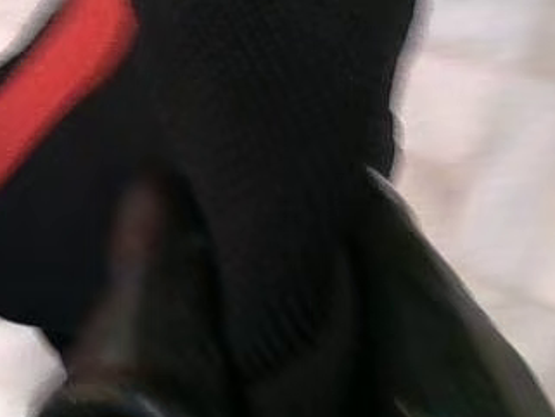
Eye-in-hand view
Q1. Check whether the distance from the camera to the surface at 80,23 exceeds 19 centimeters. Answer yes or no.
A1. No

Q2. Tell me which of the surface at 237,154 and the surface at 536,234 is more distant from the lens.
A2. The surface at 536,234

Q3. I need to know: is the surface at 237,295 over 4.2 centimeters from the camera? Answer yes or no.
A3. Yes

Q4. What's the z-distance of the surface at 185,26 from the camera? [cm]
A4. 5.9 centimeters

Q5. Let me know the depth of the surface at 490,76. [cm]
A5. 90.5 centimeters

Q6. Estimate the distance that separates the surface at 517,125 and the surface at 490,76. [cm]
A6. 6.9 centimeters

